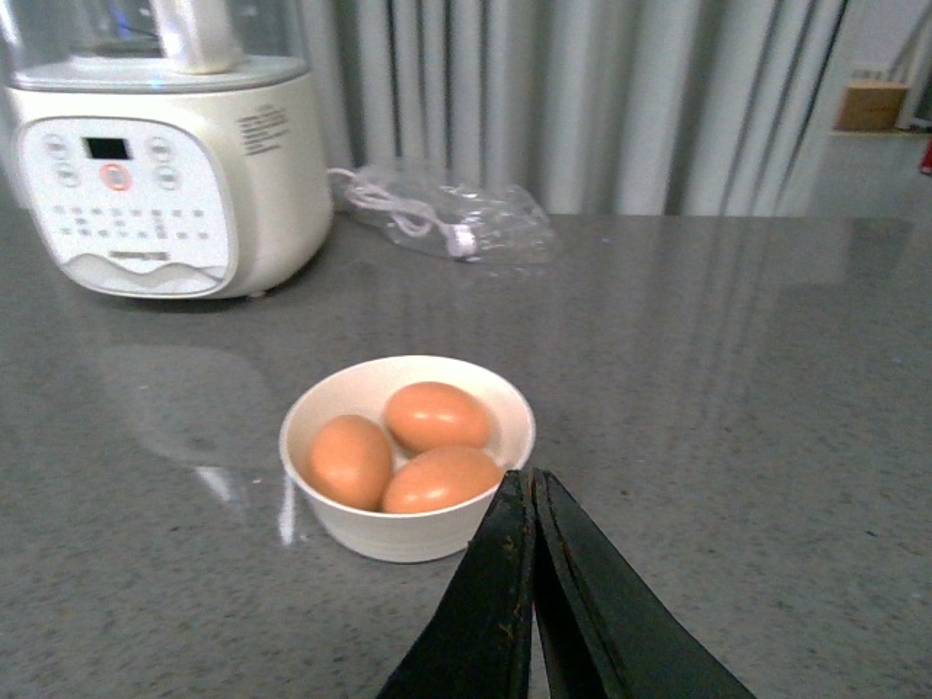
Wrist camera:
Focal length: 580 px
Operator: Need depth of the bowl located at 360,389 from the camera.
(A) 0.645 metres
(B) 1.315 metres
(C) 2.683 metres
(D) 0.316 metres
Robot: (D)
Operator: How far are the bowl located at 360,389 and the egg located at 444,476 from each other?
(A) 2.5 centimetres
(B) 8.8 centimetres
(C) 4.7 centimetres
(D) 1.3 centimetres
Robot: (B)
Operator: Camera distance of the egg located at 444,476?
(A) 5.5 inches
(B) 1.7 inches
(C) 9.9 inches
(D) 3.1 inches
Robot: (C)
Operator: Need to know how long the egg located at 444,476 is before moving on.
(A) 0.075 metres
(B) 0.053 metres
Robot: (B)
